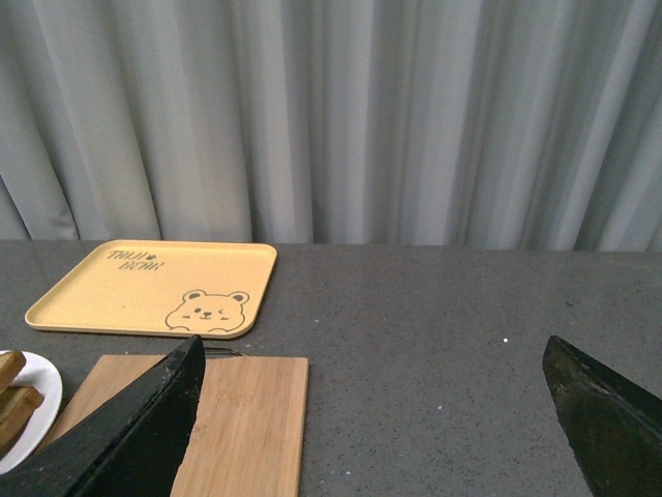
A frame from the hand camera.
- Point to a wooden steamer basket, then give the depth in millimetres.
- I'd need a view that shows the wooden steamer basket, and this one doesn't.
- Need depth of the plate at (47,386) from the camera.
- 421 millimetres.
